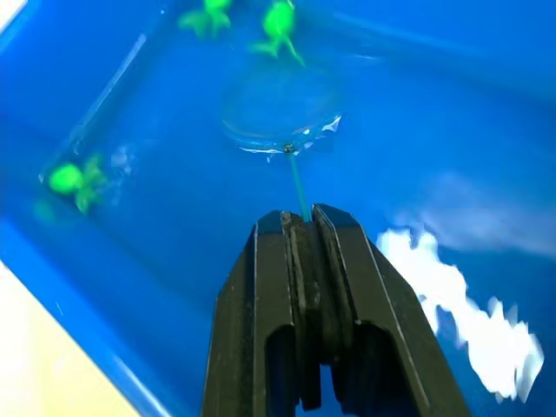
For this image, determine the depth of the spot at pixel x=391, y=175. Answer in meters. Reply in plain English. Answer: The distance from the camera to the spot at pixel x=391, y=175 is 0.135 m.
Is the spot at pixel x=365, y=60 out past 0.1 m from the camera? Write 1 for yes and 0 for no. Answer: 1
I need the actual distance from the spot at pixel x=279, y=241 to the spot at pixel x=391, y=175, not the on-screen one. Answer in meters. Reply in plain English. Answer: From the spot at pixel x=279, y=241 to the spot at pixel x=391, y=175 it is 0.081 m.
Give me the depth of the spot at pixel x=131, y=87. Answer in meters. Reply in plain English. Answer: From the lens, the spot at pixel x=131, y=87 is about 0.187 m away.
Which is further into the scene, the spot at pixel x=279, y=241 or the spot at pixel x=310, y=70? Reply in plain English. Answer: Between the spot at pixel x=310, y=70 and the spot at pixel x=279, y=241, the one that lies farther from the camera is the spot at pixel x=310, y=70.
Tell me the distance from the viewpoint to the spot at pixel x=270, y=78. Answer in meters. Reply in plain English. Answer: Along the camera's viewing axis, the spot at pixel x=270, y=78 is 0.160 m out.
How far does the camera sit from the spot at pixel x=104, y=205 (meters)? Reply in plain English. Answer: Along the camera's viewing axis, the spot at pixel x=104, y=205 is 0.167 m out.
